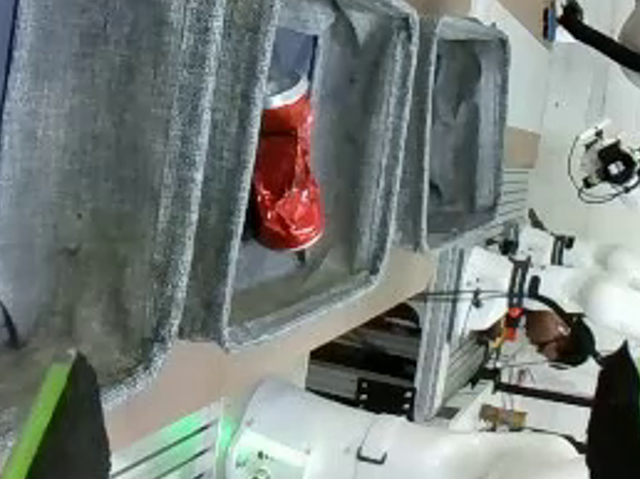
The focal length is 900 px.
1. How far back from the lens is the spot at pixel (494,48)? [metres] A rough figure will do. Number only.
1.00
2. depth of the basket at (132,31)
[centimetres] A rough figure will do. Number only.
39
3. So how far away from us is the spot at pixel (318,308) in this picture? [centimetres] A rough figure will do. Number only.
61
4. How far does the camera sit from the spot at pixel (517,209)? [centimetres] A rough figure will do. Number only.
280
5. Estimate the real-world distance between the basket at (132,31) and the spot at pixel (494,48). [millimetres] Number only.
685
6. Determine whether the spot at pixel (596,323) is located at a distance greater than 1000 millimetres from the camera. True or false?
true
